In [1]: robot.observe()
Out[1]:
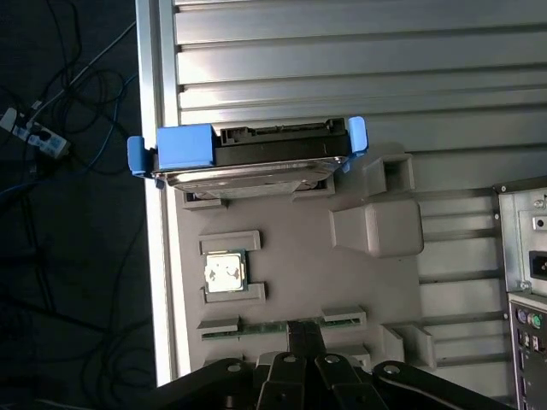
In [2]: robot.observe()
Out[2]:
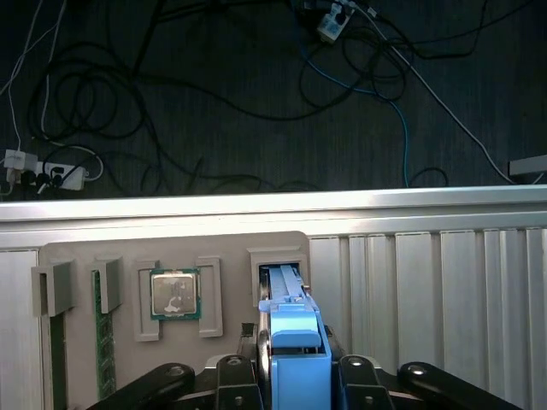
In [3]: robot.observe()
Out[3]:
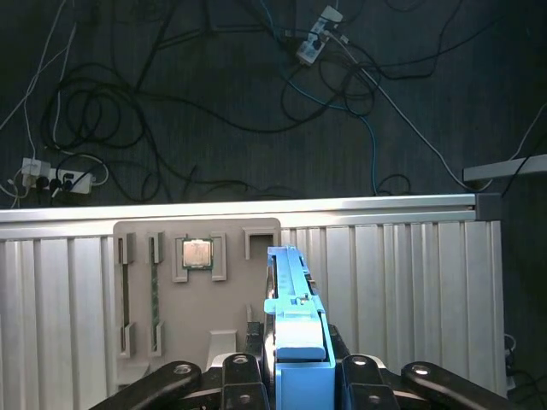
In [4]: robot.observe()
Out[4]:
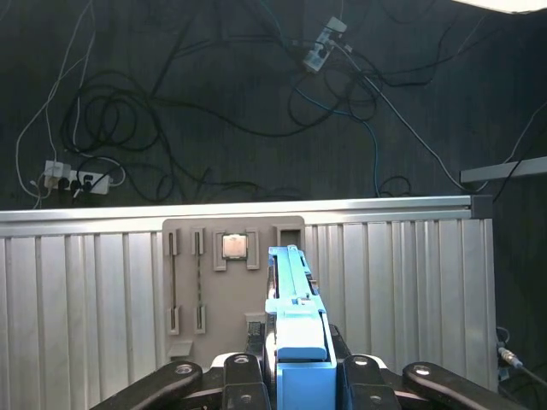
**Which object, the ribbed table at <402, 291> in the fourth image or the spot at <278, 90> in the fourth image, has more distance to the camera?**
spot at <278, 90> in the fourth image

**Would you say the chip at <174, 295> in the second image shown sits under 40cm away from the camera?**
yes

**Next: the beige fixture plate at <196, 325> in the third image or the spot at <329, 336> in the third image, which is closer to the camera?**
spot at <329, 336> in the third image

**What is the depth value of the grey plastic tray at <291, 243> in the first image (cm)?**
31.2

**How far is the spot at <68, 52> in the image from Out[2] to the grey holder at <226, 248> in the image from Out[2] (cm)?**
114.2

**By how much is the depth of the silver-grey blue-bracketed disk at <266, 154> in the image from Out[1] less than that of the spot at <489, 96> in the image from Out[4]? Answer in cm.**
127.2

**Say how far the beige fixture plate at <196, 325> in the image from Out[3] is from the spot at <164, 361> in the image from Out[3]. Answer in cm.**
5.9

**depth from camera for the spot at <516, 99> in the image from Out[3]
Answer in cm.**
136.8

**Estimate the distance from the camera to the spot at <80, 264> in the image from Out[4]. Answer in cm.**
47.7

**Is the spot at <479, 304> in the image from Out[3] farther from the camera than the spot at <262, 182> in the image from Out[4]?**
no

